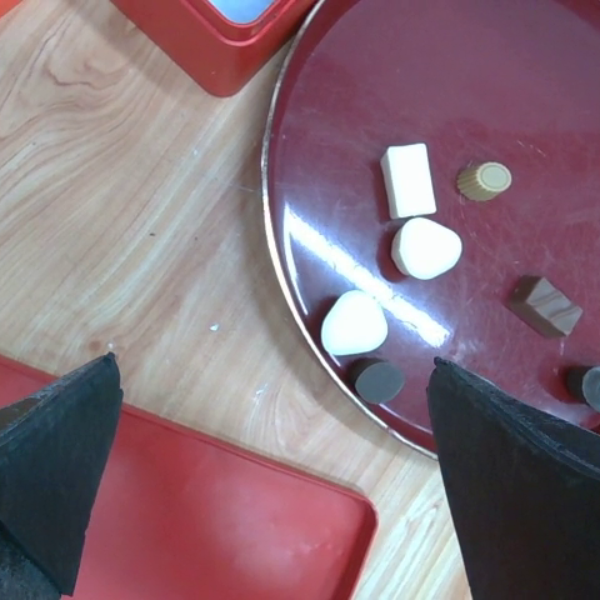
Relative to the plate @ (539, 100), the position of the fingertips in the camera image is lower.
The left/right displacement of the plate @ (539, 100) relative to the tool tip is 15 cm right.
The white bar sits 16 cm from the gripper's fingertips.
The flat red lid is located 16 cm from the end effector's fingertips.
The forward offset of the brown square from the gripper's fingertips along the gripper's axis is 10 cm.
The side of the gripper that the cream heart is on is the right.
